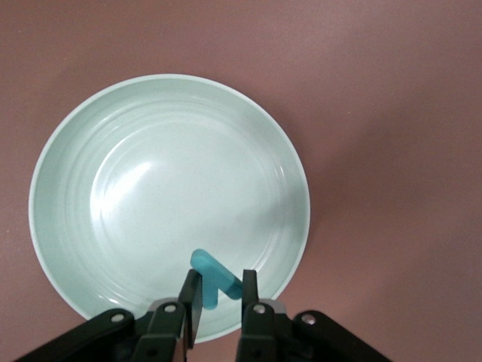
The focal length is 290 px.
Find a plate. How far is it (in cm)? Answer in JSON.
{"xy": [168, 166], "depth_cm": 22.3}
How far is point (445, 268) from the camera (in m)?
0.259
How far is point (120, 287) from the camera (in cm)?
22.9
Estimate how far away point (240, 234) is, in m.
0.236
